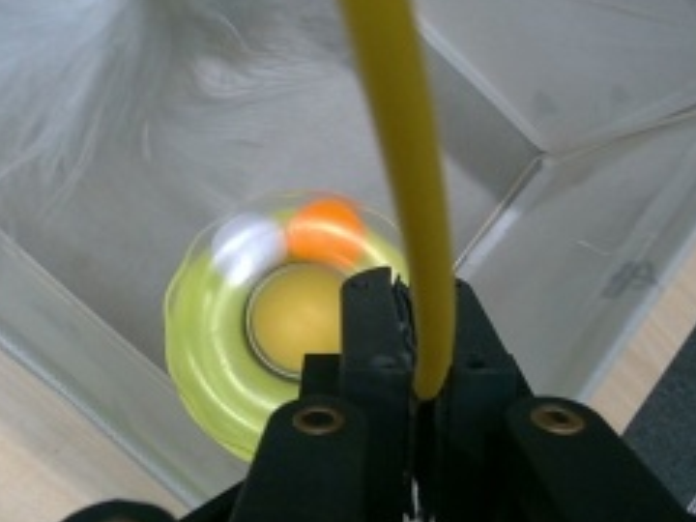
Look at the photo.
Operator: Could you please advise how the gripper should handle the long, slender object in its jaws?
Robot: Please hold it with a firm but gentle grip so that it neither slips nor gets bent.
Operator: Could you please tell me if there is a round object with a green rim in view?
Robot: Yes, there is a round object with a yellowish-green rim in view.
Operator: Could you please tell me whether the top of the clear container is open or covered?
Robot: The top of the container is open, so the things inside can be seen from above.
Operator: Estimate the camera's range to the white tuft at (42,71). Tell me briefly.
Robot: About 36.9 centimetres from the camera.
